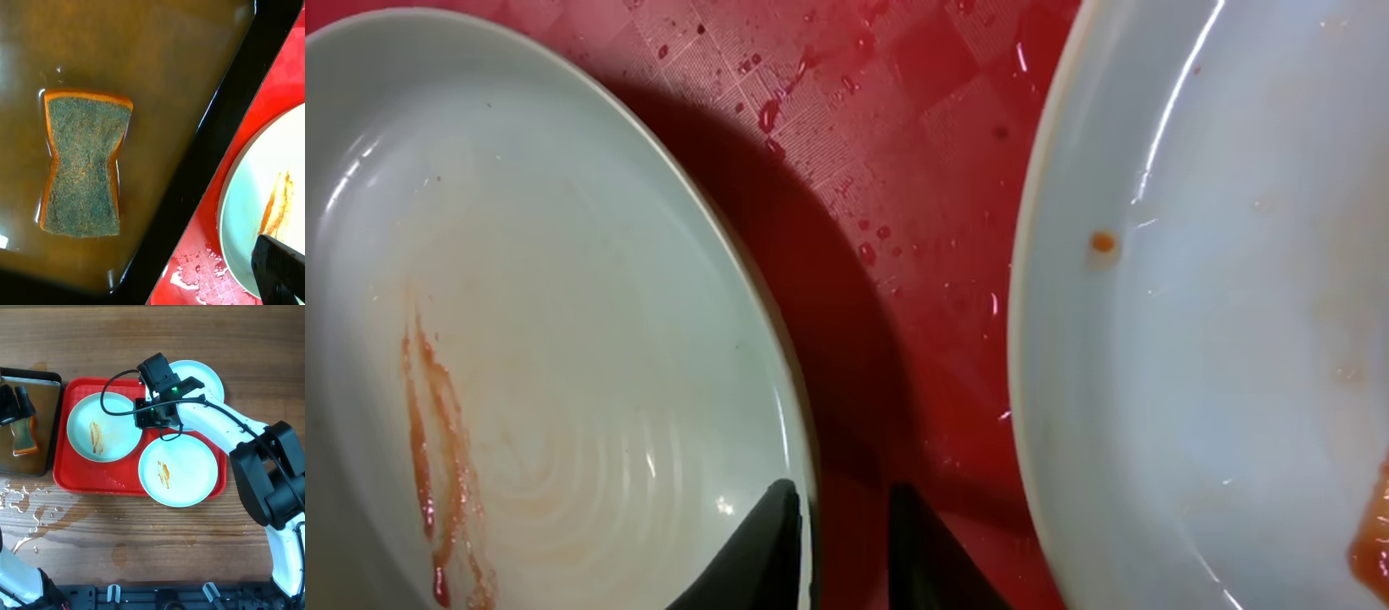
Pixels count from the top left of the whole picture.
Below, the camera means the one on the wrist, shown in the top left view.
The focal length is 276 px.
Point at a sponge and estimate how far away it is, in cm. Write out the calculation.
Location: (84, 165)
Edges: (75, 236), (89, 92)
Apparent size = √((89 − 75)² + (236 − 92)²) = 145 px
True size ≈ 9.3 cm
Depth = focal length × true size / apparent size = 276 × 9.3 / 145 = 17.7 cm
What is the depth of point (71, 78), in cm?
18.2
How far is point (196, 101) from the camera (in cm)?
19.8
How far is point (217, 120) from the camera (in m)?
0.188
